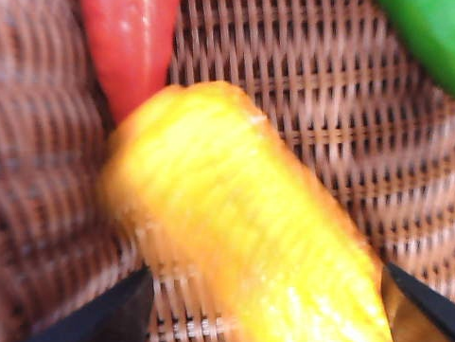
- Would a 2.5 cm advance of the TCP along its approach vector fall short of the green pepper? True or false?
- true
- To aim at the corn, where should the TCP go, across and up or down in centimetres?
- left by 0.5 cm, up by 0.9 cm
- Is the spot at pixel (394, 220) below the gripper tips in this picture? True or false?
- false
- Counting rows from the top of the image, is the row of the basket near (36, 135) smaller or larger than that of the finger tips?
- smaller
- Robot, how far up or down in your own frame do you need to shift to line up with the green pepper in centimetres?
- up by 6.8 cm
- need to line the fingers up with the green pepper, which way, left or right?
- right
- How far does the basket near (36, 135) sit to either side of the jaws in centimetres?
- left by 6.1 cm
